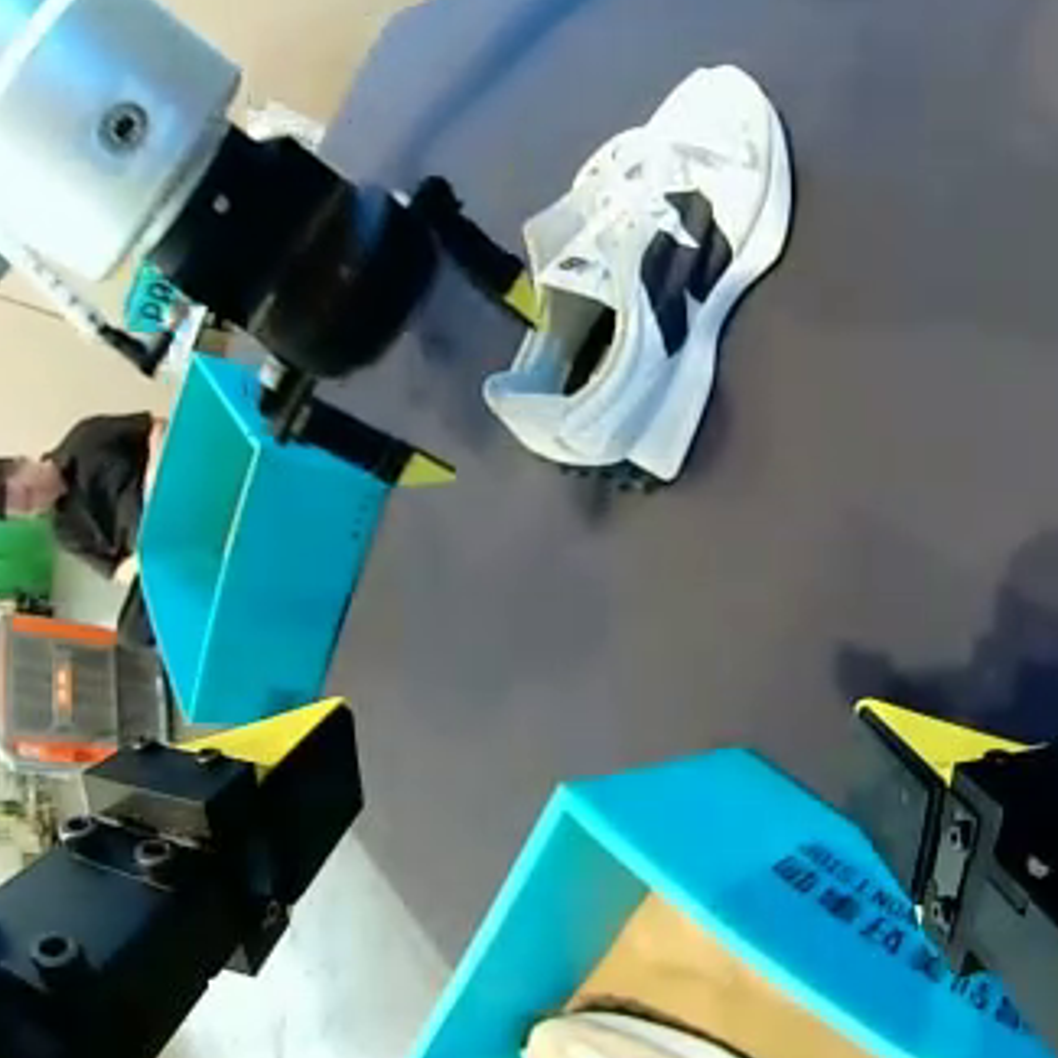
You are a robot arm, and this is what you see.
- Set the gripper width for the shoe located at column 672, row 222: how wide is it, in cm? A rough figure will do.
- Just about 13 centimetres.
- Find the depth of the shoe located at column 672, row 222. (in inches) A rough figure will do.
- Close to 15 inches.
